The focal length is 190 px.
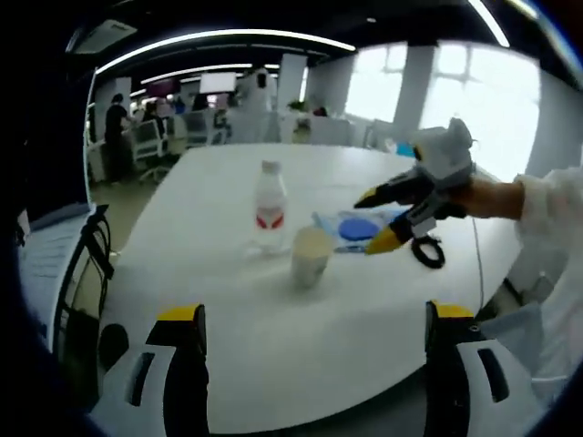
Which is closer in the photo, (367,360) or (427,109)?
(367,360)

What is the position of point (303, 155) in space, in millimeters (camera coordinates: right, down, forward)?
(-33, -342, 921)

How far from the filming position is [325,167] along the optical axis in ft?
2.641

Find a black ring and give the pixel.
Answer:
[428, 252]

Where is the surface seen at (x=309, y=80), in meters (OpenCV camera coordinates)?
(-0.038, -4.826, 5.212)

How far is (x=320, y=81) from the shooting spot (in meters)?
4.639

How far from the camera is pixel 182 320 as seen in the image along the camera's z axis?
73 millimetres

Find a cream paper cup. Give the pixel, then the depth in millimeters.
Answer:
[311,255], 267 millimeters

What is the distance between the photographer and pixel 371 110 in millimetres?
3220

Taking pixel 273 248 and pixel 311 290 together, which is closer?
pixel 311 290

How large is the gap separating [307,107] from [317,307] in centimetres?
384.8

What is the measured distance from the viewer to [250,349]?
0.690ft

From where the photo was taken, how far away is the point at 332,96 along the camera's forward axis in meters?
4.253

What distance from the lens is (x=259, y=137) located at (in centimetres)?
150.8

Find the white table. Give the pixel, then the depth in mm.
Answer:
[272,336], 232 mm

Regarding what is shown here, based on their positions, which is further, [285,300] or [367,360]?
[285,300]

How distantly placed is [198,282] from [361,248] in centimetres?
32.6

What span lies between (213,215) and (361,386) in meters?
0.459

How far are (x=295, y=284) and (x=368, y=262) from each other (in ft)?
0.521

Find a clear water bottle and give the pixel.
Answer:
[270, 205]

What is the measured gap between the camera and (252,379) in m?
0.176

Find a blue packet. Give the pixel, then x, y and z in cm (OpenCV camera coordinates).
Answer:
[360,226], at (12.1, 0.5, 45.8)
